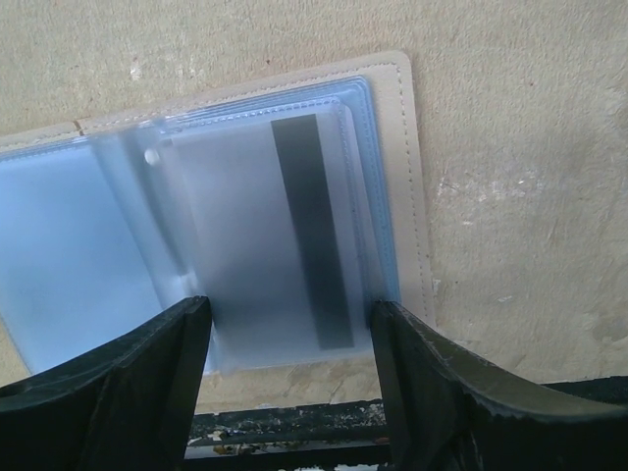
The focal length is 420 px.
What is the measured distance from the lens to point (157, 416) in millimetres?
95

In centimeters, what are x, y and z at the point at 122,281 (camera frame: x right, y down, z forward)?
(-6.8, 1.6, 14.8)

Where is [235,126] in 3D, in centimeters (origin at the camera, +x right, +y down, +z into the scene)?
(-2.3, -3.3, 12.6)

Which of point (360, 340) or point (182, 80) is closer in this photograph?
point (182, 80)

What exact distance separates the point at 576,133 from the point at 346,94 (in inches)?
2.87

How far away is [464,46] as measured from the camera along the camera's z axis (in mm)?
122

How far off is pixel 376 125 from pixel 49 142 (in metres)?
0.10

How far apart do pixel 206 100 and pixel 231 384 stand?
11.3cm

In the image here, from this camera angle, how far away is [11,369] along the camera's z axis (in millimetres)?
176

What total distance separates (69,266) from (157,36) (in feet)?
0.27

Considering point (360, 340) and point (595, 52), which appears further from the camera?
point (360, 340)

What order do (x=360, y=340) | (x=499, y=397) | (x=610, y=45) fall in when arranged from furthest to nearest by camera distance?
(x=360, y=340) > (x=610, y=45) > (x=499, y=397)

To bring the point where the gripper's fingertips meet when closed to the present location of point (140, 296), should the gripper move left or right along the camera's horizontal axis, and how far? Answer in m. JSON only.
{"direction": "left", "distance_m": 0.054}

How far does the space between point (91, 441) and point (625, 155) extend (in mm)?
160

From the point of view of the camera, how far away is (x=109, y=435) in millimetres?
73

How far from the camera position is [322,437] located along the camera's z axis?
7.90 inches

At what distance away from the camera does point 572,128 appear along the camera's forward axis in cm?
12.9

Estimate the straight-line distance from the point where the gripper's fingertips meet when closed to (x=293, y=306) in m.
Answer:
0.002

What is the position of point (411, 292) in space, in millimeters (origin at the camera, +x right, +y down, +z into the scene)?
(34, 20, 148)

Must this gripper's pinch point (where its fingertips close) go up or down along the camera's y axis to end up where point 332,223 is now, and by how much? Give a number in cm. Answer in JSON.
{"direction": "up", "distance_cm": 2.9}

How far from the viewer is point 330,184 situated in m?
0.13

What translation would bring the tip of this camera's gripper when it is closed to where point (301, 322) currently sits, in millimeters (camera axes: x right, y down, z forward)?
(4, 6, 4)

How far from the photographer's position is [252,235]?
13.9 cm

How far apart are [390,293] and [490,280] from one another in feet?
0.12

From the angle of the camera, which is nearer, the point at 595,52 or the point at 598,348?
the point at 595,52

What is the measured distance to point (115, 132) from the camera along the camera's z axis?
13.1 centimetres

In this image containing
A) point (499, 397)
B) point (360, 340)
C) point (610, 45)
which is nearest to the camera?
point (499, 397)
